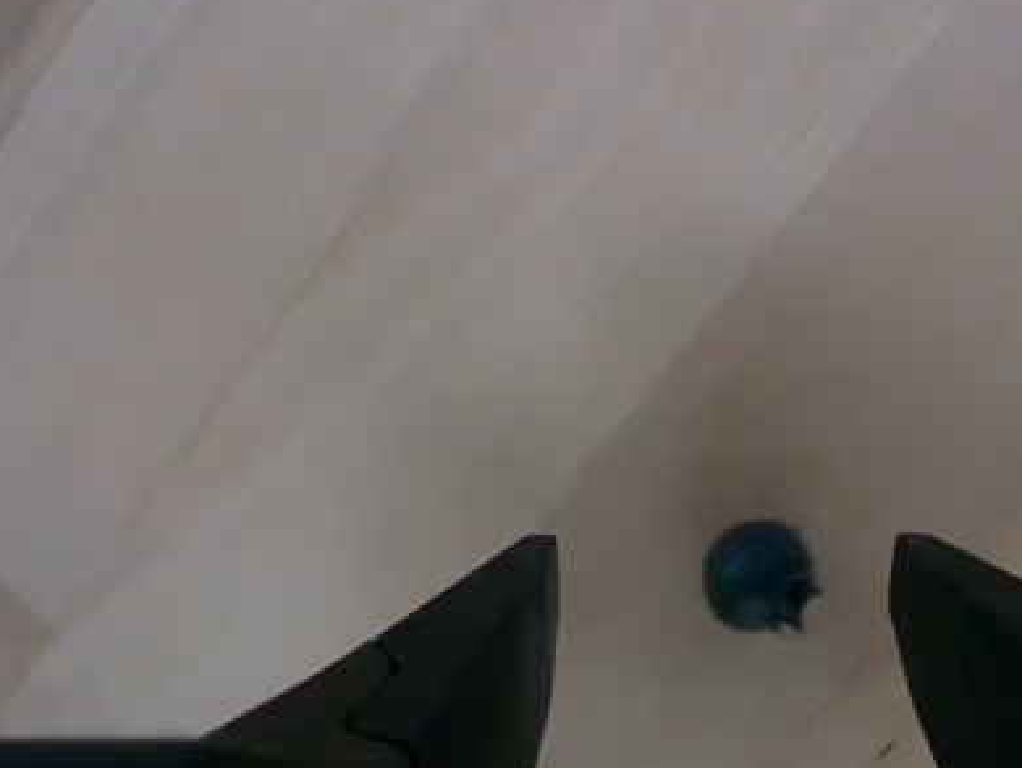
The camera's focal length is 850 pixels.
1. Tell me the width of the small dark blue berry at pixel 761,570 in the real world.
approximately 1.5 cm
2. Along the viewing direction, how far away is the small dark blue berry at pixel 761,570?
approximately 11.5 cm
